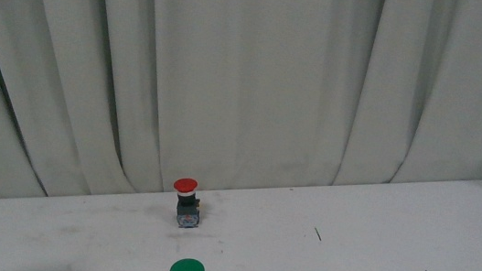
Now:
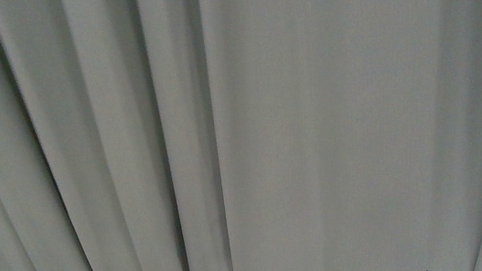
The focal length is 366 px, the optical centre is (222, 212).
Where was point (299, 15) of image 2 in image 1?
out of view
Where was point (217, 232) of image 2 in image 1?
[147, 99]
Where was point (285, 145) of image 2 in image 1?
[214, 19]
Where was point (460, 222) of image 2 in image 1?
[340, 106]
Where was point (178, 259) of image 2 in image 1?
[109, 124]
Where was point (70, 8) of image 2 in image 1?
out of view
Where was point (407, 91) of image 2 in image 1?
out of view
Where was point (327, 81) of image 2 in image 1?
out of view
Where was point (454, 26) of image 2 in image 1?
out of view
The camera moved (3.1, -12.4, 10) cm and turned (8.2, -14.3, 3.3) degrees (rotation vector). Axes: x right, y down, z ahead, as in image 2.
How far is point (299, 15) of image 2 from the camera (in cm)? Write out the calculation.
In image 1: out of view, so can't triangulate
Depth ~ 38.8 cm
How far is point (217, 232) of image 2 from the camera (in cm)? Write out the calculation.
In image 1: (147, 99)
Lens distortion: small
Corrected for the turn = (147, 99) rotated by (-8.2, 14.3, -3.3) degrees = (236, 158)
Shift in y = 158 - 232 = -74 px
Pixels from centre = 158 - 212 = -54 px
Depth = (focal length * move down - pixels from centre * move ahead) / shift = (366 * (-12.4) - (-54) * 10) / (-74) = (-4538.4 - (-540)) / (-74) = -3998.4 / (-74) = 54.0 cm
